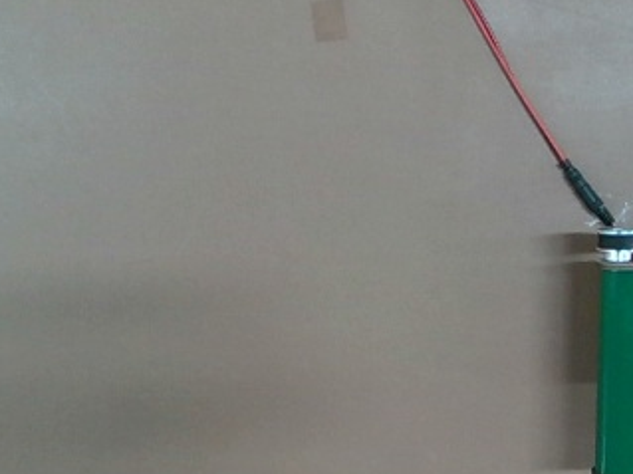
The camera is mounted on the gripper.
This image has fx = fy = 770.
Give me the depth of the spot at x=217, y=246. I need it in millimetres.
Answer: 593 millimetres
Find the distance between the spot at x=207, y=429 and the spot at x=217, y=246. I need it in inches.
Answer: 5.7 inches
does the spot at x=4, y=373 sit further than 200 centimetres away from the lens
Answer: no
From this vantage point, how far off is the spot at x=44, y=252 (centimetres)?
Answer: 60.6 centimetres
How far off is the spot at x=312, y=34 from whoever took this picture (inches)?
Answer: 22.4 inches
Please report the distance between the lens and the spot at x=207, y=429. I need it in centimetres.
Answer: 61.0 centimetres
